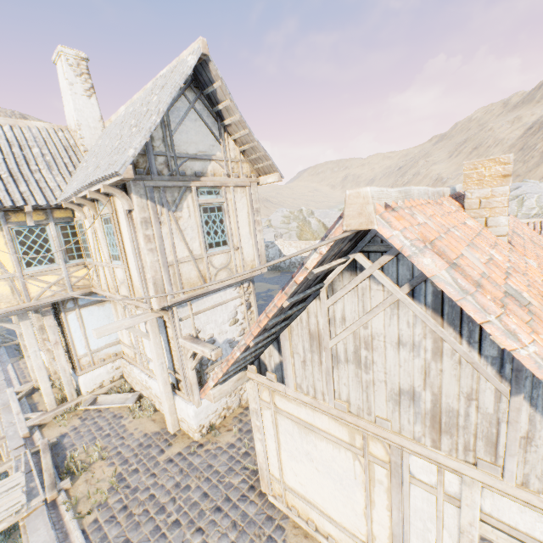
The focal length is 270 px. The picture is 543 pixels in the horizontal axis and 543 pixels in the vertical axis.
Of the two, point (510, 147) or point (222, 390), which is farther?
point (510, 147)

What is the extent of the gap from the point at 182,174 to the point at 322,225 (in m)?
25.9

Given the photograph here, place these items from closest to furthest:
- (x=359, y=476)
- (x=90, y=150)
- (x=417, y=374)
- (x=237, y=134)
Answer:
(x=417, y=374)
(x=359, y=476)
(x=237, y=134)
(x=90, y=150)

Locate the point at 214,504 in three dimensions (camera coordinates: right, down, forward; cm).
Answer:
(-124, 503, 586)

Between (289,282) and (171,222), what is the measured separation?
4936 millimetres

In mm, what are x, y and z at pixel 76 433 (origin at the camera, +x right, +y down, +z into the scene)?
(-6051, 5023, 8438)

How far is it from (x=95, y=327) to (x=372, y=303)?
34.8 feet

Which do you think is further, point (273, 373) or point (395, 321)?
point (273, 373)

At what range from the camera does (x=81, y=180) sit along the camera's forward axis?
7520 mm

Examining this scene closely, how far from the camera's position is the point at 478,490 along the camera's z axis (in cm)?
294

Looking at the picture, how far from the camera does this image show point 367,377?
11.4 feet

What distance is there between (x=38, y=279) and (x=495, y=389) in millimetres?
11047

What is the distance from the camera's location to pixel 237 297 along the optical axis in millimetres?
8781

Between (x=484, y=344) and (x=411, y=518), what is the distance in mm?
2879

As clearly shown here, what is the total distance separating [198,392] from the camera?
7.59 metres

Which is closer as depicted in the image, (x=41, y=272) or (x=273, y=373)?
(x=273, y=373)

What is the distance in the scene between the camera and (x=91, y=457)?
718cm

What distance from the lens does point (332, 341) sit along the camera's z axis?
367 cm

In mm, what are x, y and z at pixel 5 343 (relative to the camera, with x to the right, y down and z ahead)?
(-16425, 4427, 16766)

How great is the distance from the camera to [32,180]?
834cm

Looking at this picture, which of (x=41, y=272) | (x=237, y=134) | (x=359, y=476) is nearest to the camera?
(x=359, y=476)

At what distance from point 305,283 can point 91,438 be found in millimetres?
9189

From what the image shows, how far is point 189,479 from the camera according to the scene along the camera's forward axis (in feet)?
21.3
